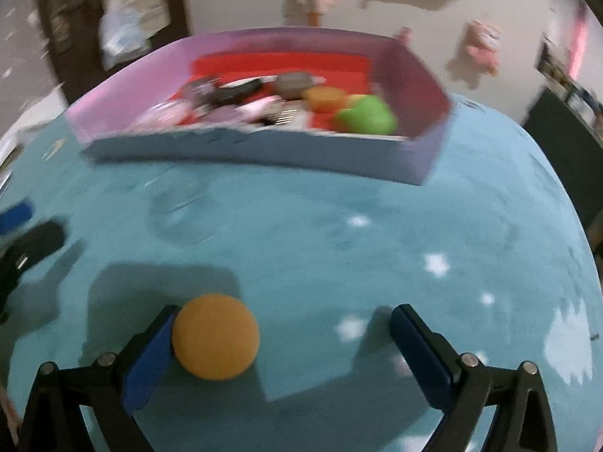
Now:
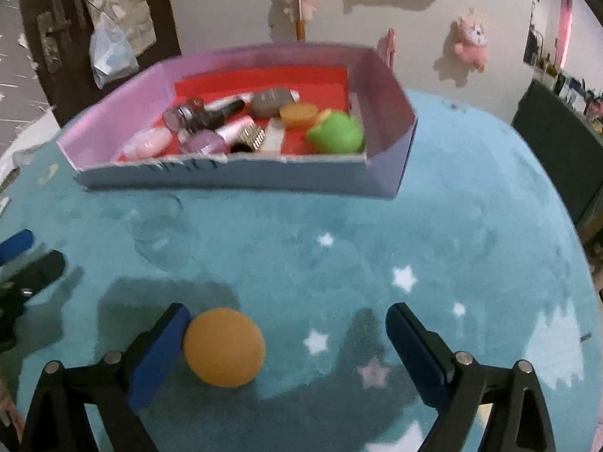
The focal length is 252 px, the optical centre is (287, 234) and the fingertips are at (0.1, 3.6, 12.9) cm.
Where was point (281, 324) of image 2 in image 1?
[304, 310]
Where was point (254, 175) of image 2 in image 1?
[280, 151]
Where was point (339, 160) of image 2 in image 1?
[374, 138]
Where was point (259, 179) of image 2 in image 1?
[286, 155]
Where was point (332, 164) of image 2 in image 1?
[366, 141]
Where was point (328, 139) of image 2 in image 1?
[357, 121]
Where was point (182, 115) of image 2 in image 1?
[199, 92]
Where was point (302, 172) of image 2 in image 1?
[333, 149]
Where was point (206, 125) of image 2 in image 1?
[226, 102]
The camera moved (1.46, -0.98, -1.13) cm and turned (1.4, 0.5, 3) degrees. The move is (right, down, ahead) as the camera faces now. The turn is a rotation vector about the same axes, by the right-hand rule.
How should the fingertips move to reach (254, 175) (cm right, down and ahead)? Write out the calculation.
In image 1: (280, 151)
Lens distortion: small
With the camera's turn undone = (280, 151) rotated by (-1.4, -0.5, -3) degrees = (274, 158)
Parallax in x = 274 - 254 = 20 px
Pixels from centre = 274 - 287 = -13 px
Depth = (focal length * move right - pixels from centre * move ahead) / parallax = (252 * 1.46 - (-13) * (-1.13)) / 20 = (367.92 - 14.69) / 20 = 353.23 / 20 = 17.7 cm
Right of the camera = (x - centre x) * depth / focal length = (254 - 287) * 17.7 / 252 = -2.3 cm
Down from the camera = (y - centre y) * depth / focal length = (175 - 234) * 17.7 / 252 = -4.1 cm
Offset = (right, down, depth) - fingertips = (-2.3, -4.1, 17.7) - (0.1, 3.6, 12.9) = (-2.4, -7.7, 4.8) cm
Between the fingers? no
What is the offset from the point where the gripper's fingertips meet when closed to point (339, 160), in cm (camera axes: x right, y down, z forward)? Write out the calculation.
In image 1: (374, 138)
Lens distortion: too large to triangulate
Depth ≈ 14.4 cm
Right of the camera ≈ 3.1 cm
Down from the camera ≈ -4.4 cm
Offset = (right, down, depth) - fingertips = (3.1, -4.4, 14.4) - (0.1, 3.6, 12.9) = (3.0, -8.0, 1.5) cm
Between the fingers? no
